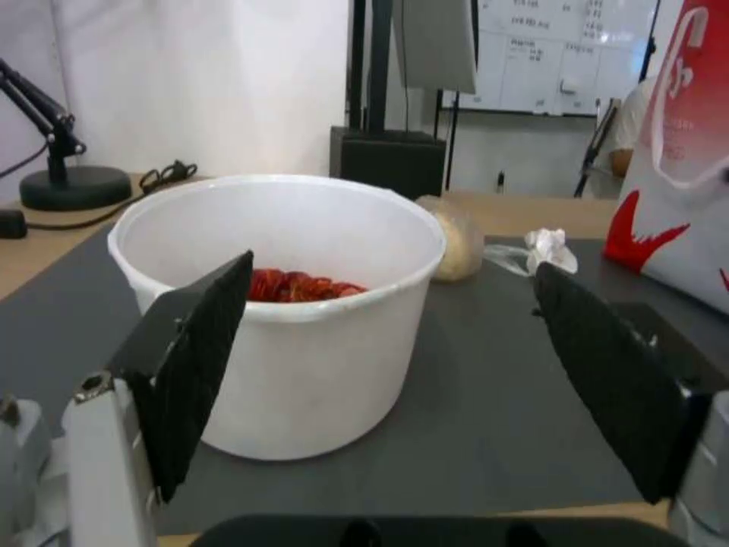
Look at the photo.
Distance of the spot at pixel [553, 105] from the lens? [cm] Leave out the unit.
283.1
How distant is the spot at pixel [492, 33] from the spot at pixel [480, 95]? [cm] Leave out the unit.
32.6
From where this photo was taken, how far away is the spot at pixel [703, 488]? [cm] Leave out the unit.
6.9
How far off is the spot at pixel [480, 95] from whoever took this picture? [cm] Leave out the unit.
275.2
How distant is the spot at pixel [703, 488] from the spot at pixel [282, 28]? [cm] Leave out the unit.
78.0
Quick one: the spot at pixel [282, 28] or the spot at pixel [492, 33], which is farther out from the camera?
spot at pixel [492, 33]
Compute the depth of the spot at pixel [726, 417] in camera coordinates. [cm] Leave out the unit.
6.8
